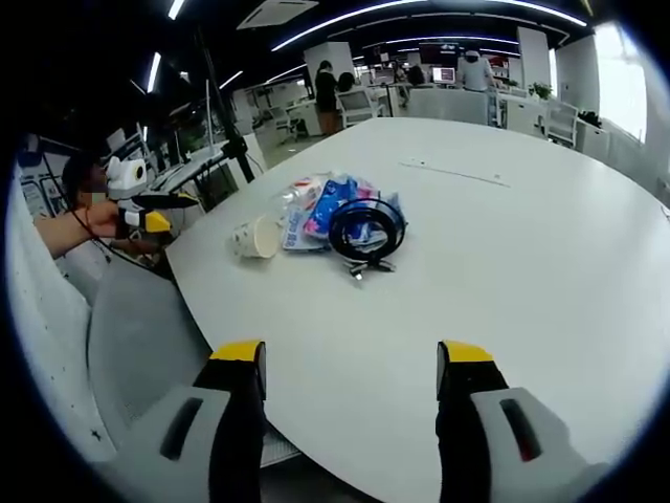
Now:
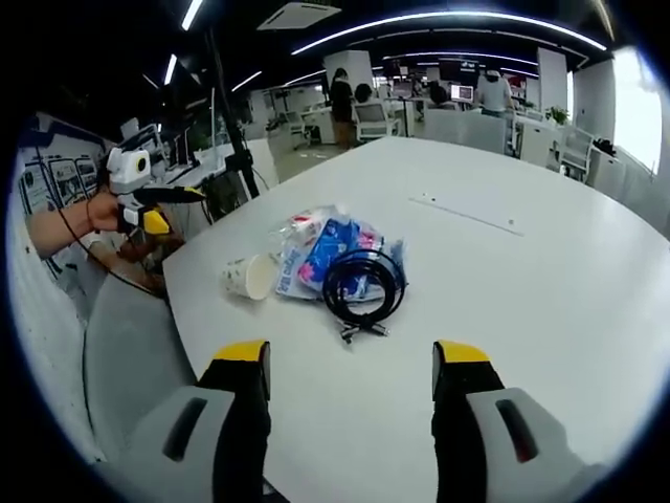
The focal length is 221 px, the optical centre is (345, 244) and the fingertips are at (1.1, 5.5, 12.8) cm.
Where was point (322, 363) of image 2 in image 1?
[334, 302]
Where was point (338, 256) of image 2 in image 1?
[340, 207]
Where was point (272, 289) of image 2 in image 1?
[280, 246]
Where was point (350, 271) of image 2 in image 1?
[352, 220]
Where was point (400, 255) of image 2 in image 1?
[397, 203]
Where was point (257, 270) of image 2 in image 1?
[263, 231]
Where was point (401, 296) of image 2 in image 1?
[402, 236]
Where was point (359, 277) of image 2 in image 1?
[361, 224]
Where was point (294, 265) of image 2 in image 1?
[299, 224]
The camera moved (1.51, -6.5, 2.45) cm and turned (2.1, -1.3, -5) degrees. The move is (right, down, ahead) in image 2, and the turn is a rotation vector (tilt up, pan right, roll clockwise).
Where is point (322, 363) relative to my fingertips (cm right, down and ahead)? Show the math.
In image 1: (334, 302)
Lens distortion: too large to triangulate
Depth by eye ≈ 24.5 cm
Right of the camera ≈ -2.9 cm
Down from the camera ≈ 14.7 cm
From the fingertips = (right, down, depth) − fingertips = (-2.9, 14.7, 24.5) − (1.1, 5.5, 12.8) = (-4.0, 9.2, 11.7) cm
If I closed now, would that point be between the fingertips? no
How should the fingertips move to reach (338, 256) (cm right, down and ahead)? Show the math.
In image 1: (340, 207)
Lens distortion: small
With the camera's turn undone = (340, 207) rotated by (-2.1, 1.3, 5) degrees = (348, 215)
Disparity in y = 215 − 256 = -41 px
Pixels from centre = 215 − 244 = -29 px
Depth = (focal length × move down − pixels from centre × move ahead) ÷ disparity = (221 × (-6.5) − (-29) × 2.45) ÷ (-41) = (-1436.5 − (-71.05)) ÷ (-41) = -1365.45 ÷ (-41) = 33.3 cm
Right of the camera = (x − centre x) × depth ÷ focal length = (338 − 345) × 33.3 ÷ 221 = -1.1 cm
Down from the camera = (y − centre y) × depth ÷ focal length = (256 − 244) × 33.3 ÷ 221 = 1.8 cm
From the fingertips = (right, down, depth) − fingertips = (-1.1, 1.8, 33.3) − (1.1, 5.5, 12.8) = (-2.2, -3.7, 20.5) cm
If I closed now, would that point be between the fingertips? no
